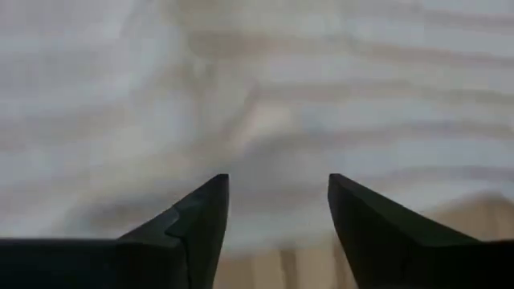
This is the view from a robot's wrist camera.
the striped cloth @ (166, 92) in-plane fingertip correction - 6.3 centimeters to the left / 3.1 centimeters up
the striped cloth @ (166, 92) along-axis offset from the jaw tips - 5.6 centimeters
